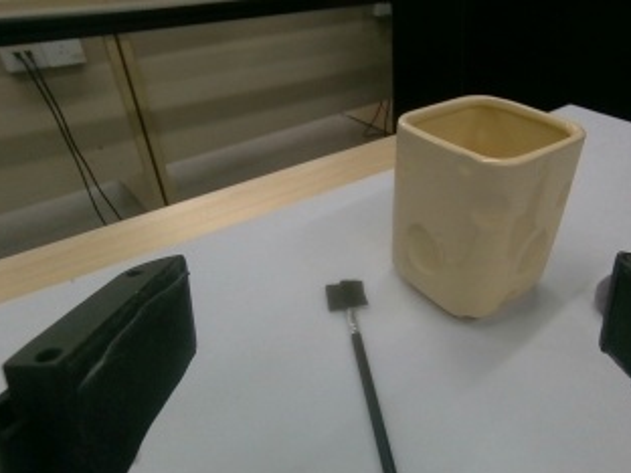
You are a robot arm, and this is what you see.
* **closest to lens, the thin black-handled brush at (346, 294) or the cream square cup:** the cream square cup
* **breadth of the cream square cup:** 9.6 cm
